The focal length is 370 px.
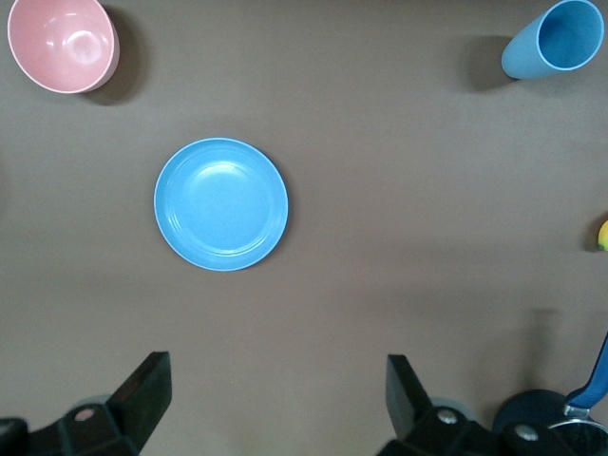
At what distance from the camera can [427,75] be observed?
52.8cm

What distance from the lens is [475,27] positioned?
0.52 meters

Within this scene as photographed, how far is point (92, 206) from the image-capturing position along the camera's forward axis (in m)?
0.57

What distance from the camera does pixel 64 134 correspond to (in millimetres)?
545

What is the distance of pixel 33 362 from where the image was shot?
61.5cm

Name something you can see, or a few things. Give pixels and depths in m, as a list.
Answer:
- pink bowl (63,43): 0.506 m
- blue cup (556,38): 0.485 m
- sky-blue plate (219,203): 0.559 m

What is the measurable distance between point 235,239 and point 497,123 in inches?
16.92

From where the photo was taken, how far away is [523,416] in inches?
22.64

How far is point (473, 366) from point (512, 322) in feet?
0.32

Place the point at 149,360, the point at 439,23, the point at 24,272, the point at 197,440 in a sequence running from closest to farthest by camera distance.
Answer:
the point at 149,360
the point at 439,23
the point at 24,272
the point at 197,440

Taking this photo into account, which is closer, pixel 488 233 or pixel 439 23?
pixel 439 23

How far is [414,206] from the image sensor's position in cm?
56.3

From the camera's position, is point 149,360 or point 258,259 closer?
point 149,360

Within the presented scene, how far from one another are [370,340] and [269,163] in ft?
1.08

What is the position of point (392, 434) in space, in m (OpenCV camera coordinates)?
(0.152, 0.360, 0.640)

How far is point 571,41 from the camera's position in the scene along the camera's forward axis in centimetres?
46.8

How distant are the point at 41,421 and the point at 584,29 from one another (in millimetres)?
1012

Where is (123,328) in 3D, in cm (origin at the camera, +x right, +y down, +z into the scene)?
(-30.3, 16.3, 60.3)
